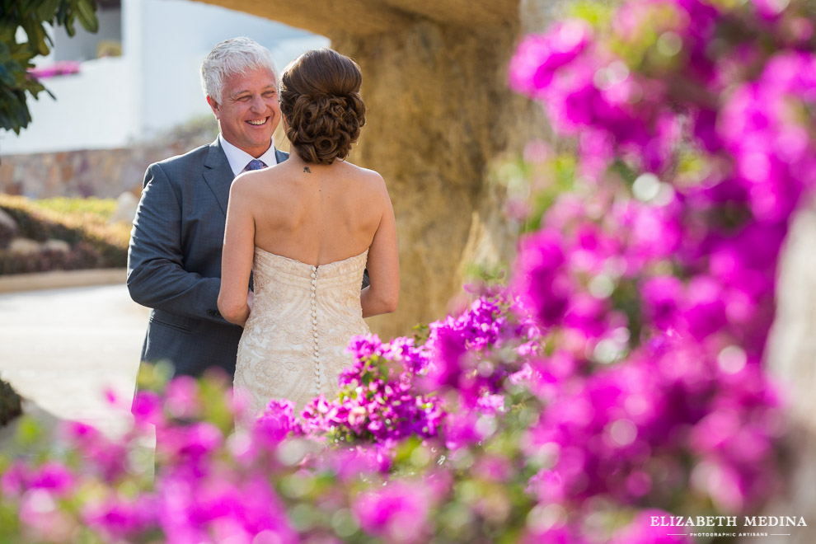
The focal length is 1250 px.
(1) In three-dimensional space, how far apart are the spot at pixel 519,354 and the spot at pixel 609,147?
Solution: Estimated: 0.39 meters.
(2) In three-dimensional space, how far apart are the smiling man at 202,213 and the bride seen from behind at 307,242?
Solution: Estimated: 0.35 meters.
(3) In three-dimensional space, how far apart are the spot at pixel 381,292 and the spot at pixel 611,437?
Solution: Estimated: 1.33 meters.
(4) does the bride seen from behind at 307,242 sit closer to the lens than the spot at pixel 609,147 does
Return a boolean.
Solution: False
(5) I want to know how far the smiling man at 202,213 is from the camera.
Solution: Maybe 2.83 meters.
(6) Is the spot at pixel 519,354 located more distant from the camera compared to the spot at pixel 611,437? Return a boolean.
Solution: True
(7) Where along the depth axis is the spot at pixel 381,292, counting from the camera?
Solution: Looks like 2.76 meters.
